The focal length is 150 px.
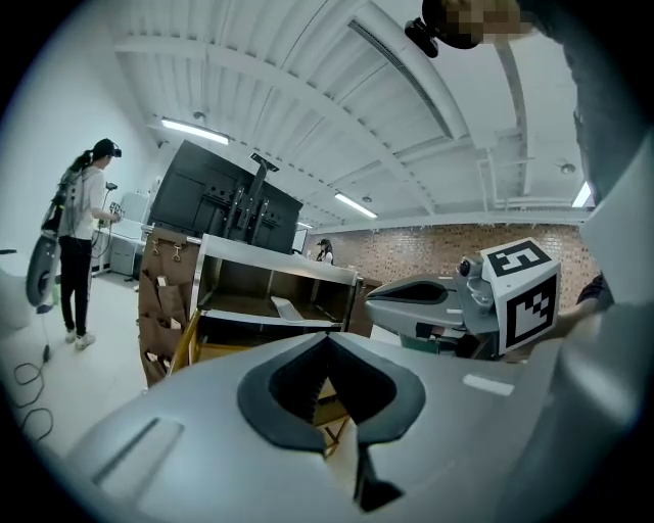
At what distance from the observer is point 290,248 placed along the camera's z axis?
4.906 ft

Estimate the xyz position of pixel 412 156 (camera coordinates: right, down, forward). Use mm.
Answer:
(1308, -1574, 1933)

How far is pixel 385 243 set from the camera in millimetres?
3969

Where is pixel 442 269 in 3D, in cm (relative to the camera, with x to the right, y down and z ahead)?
(232.9, 20.2, 267.2)

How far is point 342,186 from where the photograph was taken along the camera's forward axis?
132.24 inches

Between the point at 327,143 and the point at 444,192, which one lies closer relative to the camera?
the point at 327,143

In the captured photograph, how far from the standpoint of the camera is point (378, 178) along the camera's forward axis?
2759 millimetres

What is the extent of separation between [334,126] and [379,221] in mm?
3003

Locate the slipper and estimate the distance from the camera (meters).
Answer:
(286, 306), 0.768 meters

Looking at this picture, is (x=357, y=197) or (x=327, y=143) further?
(x=357, y=197)

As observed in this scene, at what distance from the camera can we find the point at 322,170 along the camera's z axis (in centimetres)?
291.2

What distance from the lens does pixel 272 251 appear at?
614 millimetres

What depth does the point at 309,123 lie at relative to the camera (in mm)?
1746

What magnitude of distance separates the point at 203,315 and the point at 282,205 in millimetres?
1121

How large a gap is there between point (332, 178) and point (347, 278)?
3.016 metres

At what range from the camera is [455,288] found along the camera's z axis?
0.134 m

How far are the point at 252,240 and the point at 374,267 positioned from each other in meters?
3.532

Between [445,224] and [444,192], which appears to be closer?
[444,192]
